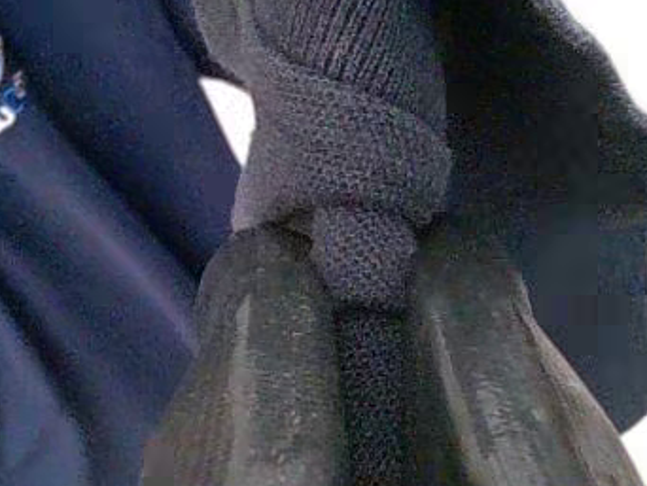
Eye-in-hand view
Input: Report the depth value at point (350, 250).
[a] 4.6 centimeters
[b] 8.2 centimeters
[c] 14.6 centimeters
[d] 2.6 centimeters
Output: [b]
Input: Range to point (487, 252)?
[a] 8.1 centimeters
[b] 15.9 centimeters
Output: [a]
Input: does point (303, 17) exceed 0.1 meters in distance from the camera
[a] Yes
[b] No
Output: [b]
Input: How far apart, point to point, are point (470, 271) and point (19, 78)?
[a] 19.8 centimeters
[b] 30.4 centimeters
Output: [b]
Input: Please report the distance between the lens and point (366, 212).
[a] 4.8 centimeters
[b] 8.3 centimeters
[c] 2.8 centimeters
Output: [b]
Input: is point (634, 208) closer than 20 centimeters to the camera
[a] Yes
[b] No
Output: [a]
